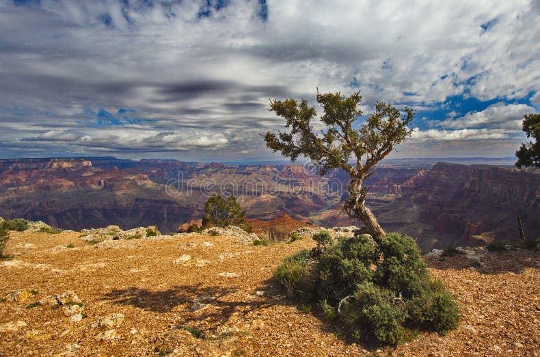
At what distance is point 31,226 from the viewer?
2844cm

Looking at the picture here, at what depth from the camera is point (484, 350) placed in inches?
278

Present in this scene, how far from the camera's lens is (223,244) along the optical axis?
21.0 metres

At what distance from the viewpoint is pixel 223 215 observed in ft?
156

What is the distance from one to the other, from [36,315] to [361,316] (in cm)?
1184

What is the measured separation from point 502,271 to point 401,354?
10008 millimetres

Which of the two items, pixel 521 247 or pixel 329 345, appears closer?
pixel 329 345

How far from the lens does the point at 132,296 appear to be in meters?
11.4

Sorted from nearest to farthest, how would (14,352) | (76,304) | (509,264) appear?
(14,352) < (76,304) < (509,264)

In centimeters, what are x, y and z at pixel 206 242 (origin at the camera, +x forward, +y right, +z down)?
(2105, -538, 548)

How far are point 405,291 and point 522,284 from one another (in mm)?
6277

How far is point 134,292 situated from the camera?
466 inches

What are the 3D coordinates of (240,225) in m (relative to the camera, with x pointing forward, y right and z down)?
(47.13, -5.67, 9.02)

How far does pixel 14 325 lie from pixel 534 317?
17633mm

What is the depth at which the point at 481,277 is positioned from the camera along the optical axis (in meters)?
12.1

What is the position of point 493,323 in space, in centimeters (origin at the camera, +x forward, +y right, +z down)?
(820, 734, 480)

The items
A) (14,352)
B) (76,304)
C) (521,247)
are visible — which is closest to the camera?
(14,352)

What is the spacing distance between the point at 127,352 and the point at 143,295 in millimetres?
4561

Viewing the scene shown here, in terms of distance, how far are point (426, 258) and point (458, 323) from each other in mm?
8707

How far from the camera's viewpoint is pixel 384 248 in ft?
33.6

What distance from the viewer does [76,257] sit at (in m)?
17.2

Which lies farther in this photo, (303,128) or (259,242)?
(259,242)

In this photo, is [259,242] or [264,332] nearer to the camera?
[264,332]
